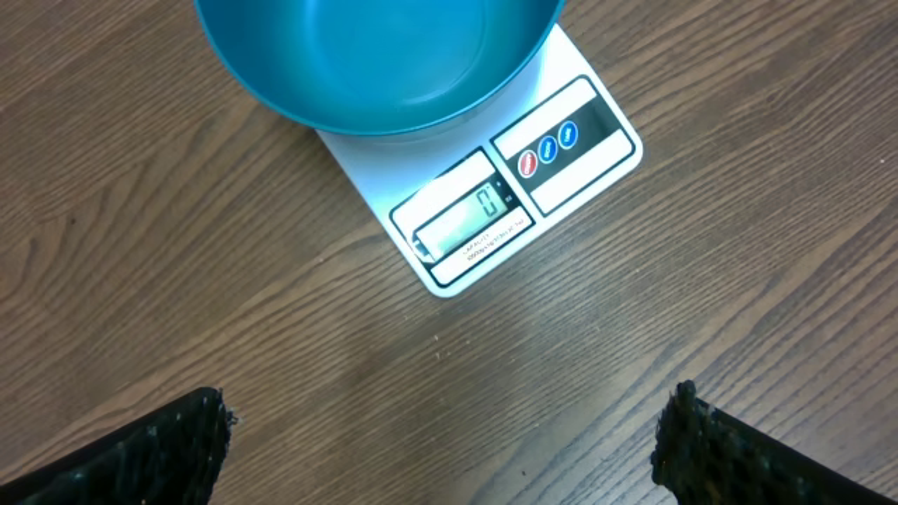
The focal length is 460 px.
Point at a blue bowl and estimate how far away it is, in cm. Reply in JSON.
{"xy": [369, 68], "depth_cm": 26.3}
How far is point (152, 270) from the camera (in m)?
0.30
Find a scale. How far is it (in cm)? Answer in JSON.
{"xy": [472, 183], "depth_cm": 26.5}
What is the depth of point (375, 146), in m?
0.27
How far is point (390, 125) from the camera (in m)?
0.25
